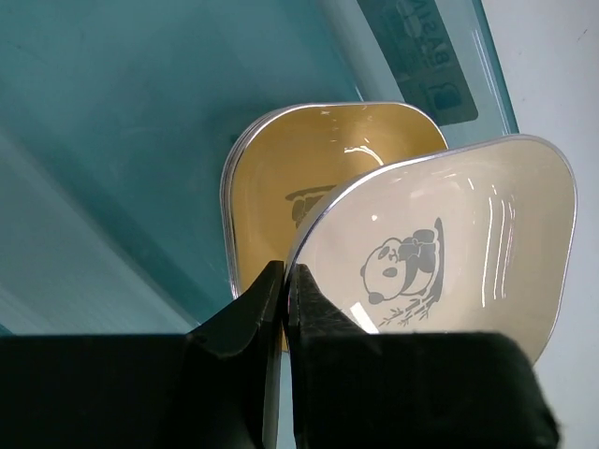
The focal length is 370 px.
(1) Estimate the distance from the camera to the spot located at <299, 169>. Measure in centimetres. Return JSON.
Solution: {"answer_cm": 21.3}
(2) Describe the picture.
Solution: A dark gripper holds a cream dish with a panda design above a similar yellow dish in a bluish plastic bin.
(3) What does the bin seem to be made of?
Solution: It seems to be made of translucent bluish plastic.
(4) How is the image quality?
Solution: Fairly clear, slightly soft, with some glare.
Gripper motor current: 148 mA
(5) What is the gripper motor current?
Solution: 148 mA
